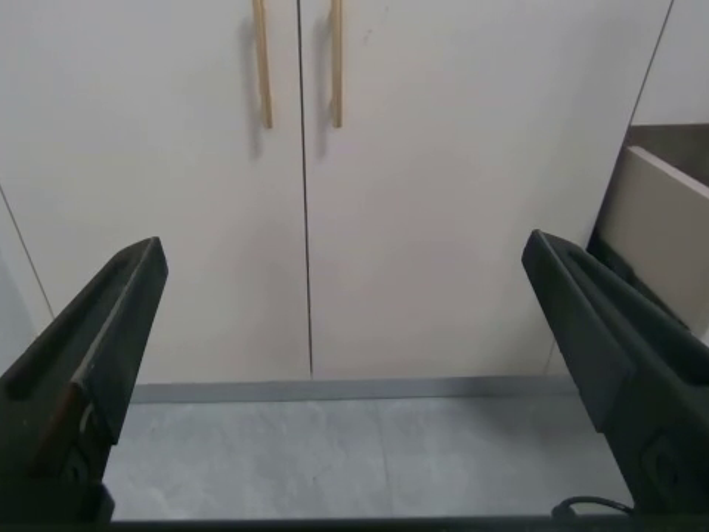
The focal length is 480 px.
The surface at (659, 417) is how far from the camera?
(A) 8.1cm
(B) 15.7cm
(A) 8.1cm
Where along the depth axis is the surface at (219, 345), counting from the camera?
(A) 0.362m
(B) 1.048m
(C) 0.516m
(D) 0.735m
(D) 0.735m
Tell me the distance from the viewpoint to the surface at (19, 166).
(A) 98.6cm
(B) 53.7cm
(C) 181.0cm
(B) 53.7cm
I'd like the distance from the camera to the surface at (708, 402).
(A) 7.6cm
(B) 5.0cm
(A) 7.6cm
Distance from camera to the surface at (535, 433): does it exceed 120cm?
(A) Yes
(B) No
(B) No
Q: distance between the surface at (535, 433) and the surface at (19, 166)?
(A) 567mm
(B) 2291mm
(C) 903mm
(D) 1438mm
(C) 903mm
